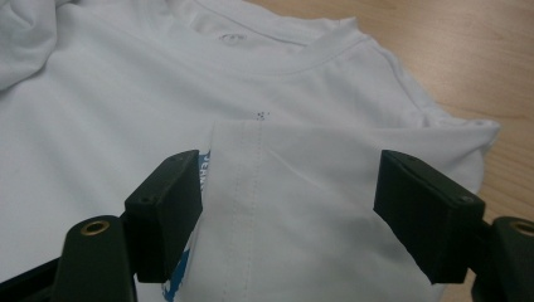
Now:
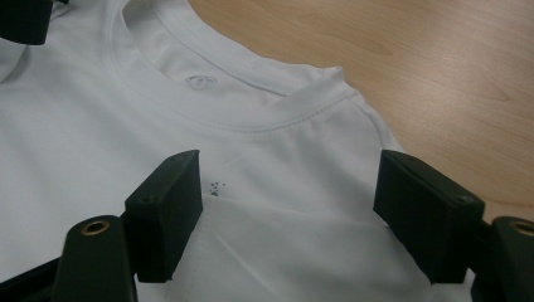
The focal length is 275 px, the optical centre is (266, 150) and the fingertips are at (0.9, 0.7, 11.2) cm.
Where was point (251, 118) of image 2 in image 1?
[281, 64]
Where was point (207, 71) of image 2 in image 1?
[236, 30]
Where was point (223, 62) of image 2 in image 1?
[249, 22]
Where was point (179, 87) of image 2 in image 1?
[214, 44]
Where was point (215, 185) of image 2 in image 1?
[262, 114]
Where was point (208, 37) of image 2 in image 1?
[232, 2]
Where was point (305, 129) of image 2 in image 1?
[330, 68]
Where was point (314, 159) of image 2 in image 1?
[341, 90]
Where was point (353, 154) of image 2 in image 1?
[373, 83]
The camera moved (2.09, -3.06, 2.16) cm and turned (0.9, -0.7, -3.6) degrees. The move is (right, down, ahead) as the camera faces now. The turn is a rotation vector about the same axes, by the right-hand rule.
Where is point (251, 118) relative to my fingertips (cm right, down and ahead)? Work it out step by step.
In image 1: (281, 64)
Lens distortion: small
Without the rotation = (281, 64) rotated by (-0.9, 0.7, 3.6) degrees = (290, 70)
Parallax in y = 70 - 118 = -48 px
Pixels from centre = 70 - 150 = -80 px
Depth = (focal length * move down - pixels from centre * move ahead) / parallax = (275 * (-3.06) - (-80) * 2.16) / (-48) = (-841.5 - (-172.8)) / (-48) = -668.7 / (-48) = 13.9 cm
Right of the camera = (x - centre x) * depth / focal length = (251 - 266) * 13.9 / 275 = -0.8 cm
Down from the camera = (y - centre y) * depth / focal length = (118 - 150) * 13.9 / 275 = -1.6 cm
Offset = (right, down, depth) - fingertips = (-0.8, -1.6, 13.9) - (0.9, 0.7, 11.2) = (-1.7, -2.3, 2.7) cm
Between the fingers? no
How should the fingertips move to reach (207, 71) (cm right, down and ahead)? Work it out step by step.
In image 1: (236, 30)
Lens distortion: small
Without the rotation = (236, 30) rotated by (-0.9, 0.7, 3.6) degrees = (247, 34)
Parallax in x = 247 - 207 = 40 px
Pixels from centre = 247 - 266 = -19 px
Depth = (focal length * move right - pixels from centre * move ahead) / parallax = (275 * 2.09 - (-19) * 2.16) / 40 = (574.75 - (-41.04)) / 40 = 615.79 / 40 = 15.4 cm
Right of the camera = (x - centre x) * depth / focal length = (207 - 266) * 15.4 / 275 = -3.3 cm
Down from the camera = (y - centre y) * depth / focal length = (71 - 150) * 15.4 / 275 = -4.4 cm
Offset = (right, down, depth) - fingertips = (-3.3, -4.4, 15.4) - (0.9, 0.7, 11.2) = (-4.2, -5.1, 4.2) cm
Between the fingers? no
